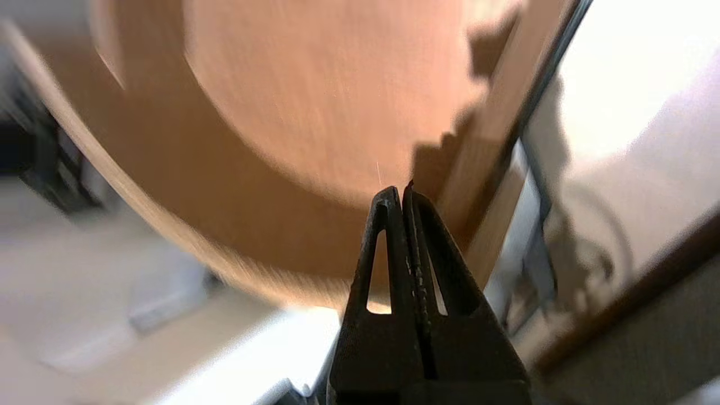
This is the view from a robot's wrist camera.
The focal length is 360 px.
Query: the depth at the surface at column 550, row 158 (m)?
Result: Approx. 0.631 metres
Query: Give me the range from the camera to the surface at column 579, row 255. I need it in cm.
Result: Approx. 66.0 centimetres
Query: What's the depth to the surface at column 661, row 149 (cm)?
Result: Approx. 55.2 centimetres
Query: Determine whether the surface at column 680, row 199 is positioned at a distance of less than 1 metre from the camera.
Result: Yes
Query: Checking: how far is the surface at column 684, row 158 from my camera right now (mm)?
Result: Approx. 541 millimetres
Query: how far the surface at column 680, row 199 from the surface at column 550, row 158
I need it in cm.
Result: Approx. 19.6 centimetres
